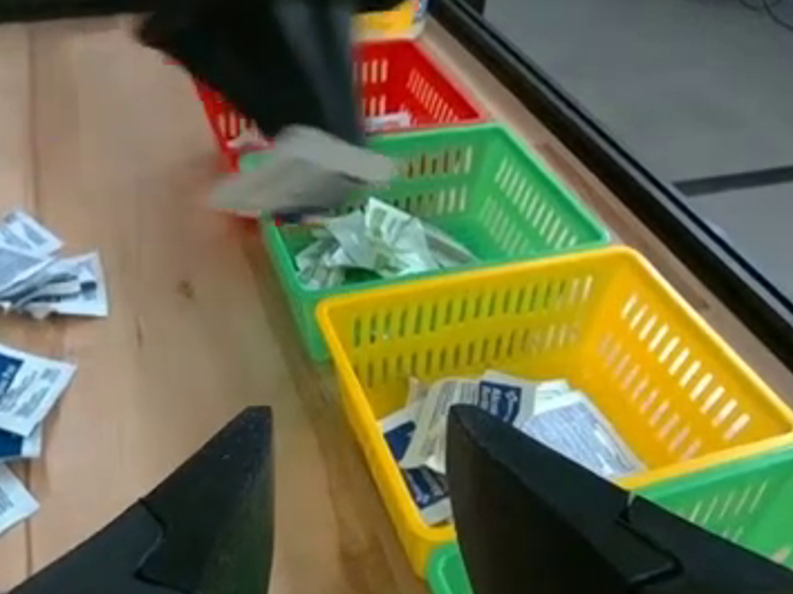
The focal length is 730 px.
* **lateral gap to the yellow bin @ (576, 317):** Right by 0.12 m.
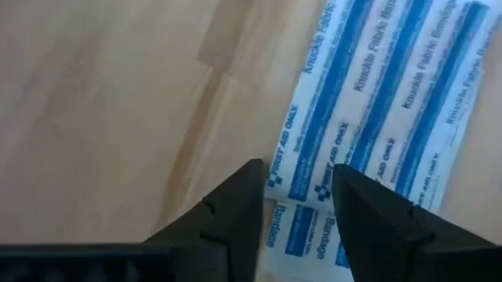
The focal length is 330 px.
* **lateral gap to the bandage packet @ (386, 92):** Right by 0.03 m.
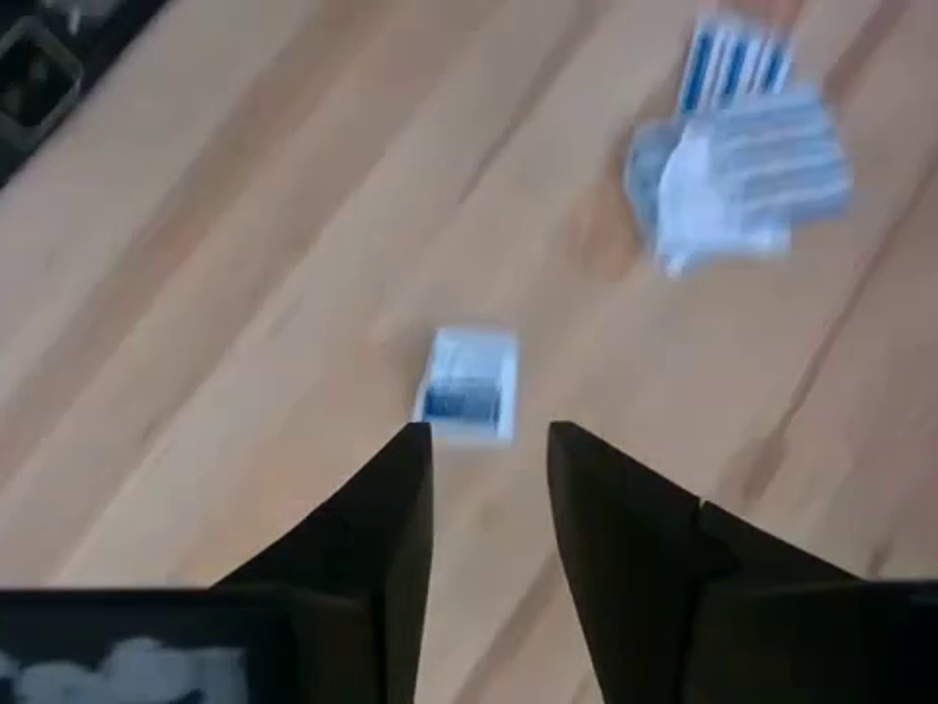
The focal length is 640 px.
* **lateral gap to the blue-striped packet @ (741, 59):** Right by 0.14 m.
